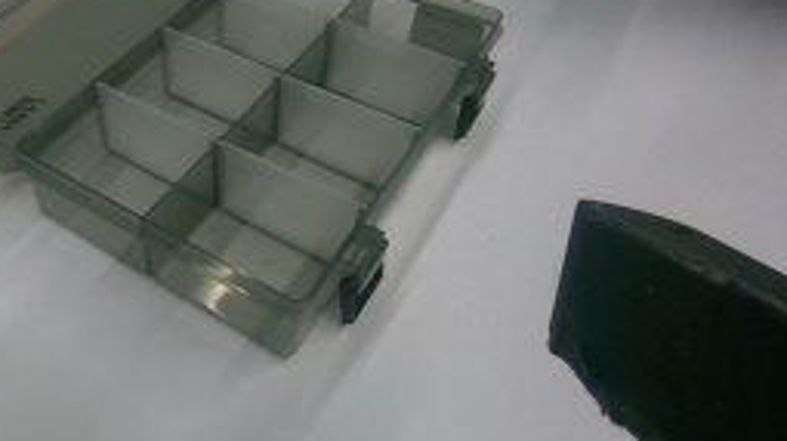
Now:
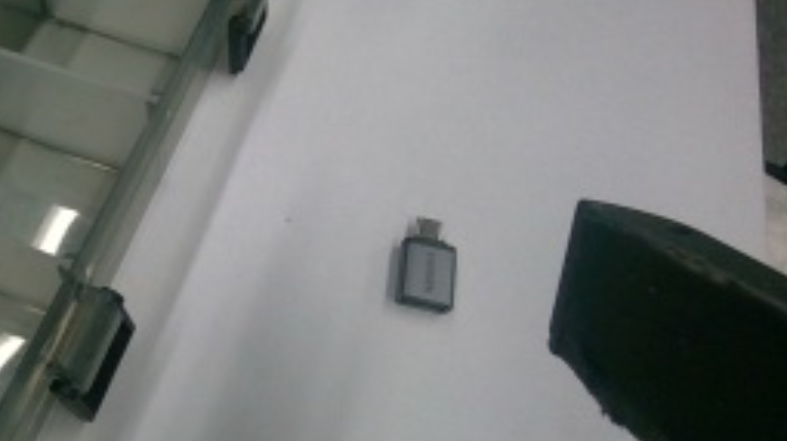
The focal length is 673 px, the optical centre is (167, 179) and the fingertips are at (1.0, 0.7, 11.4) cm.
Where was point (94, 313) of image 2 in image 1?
[372, 245]
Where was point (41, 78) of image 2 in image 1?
[339, 111]
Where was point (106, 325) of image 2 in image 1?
[376, 258]
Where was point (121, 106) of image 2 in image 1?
[393, 133]
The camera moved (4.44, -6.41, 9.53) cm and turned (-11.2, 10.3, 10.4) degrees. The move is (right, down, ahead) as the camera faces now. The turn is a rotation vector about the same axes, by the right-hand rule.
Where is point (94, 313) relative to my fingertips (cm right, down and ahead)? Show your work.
In image 1: (372, 245)
Lens distortion: small
Corrected for the turn = (372, 245) rotated by (11.2, -10.3, -10.4) degrees = (243, 87)
Parallax in y = 87 - 313 = -226 px
Pixels from centre = 87 - 179 = -92 px
Depth = (focal length × move down - pixels from centre × move ahead) / parallax = (673 × (-6.41) - (-92) × 9.53) / (-226) = (-4313.93 - (-876.76)) / (-226) = -3437.17 / (-226) = 15.2 cm
Right of the camera = (x - centre x) × depth / focal length = (94 - 167) × 15.2 / 673 = -1.6 cm
Down from the camera = (y - centre y) × depth / focal length = (313 - 179) × 15.2 / 673 = 3.0 cm
From the fingertips = (right, down, depth) - fingertips = (-1.6, 3.0, 15.2) - (1.0, 0.7, 11.4) = (-2.6, 2.3, 3.8) cm
Would closing now pinch that exact spot? no
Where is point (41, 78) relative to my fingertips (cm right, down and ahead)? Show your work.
In image 1: (339, 111)
Lens distortion: small
Corrected for the turn = (339, 111) rotated by (11.2, -10.3, -10.4) degrees = (192, -42)
Parallax in x = 192 - 41 = 151 px
Pixels from centre = 192 - 167 = 25 px
Depth = (focal length × move right - pixels from centre × move ahead) / parallax = (673 × 4.44 - 25 × 9.53) / 151 = (2988.12 - 238.25) / 151 = 2749.87 / 151 = 18.2 cm
Right of the camera = (x - centre x) × depth / focal length = (41 - 167) × 18.2 / 673 = -3.4 cm
Down from the camera = (y - centre y) × depth / focal length = (78 - 179) × 18.2 / 673 = -2.7 cm
From the fingertips = (right, down, depth) - fingertips = (-3.4, -2.7, 18.2) - (1.0, 0.7, 11.4) = (-4.4, -3.4, 6.8) cm
Would closing now pinch that exact spot? no
